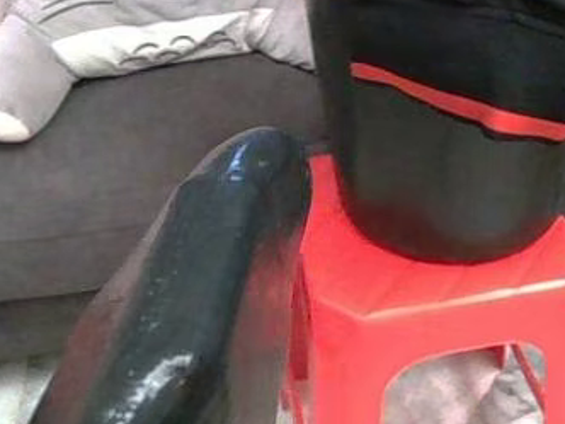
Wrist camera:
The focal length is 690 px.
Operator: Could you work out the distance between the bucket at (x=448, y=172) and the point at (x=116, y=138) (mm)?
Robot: 486
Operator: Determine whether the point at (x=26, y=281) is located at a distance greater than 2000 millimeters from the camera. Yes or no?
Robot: no
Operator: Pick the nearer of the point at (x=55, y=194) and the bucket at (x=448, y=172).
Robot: bucket at (x=448, y=172)
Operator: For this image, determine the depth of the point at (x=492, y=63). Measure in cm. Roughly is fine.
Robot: 43
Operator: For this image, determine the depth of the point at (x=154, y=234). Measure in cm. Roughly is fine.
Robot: 7
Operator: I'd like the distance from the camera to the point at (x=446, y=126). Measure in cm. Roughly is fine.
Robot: 49
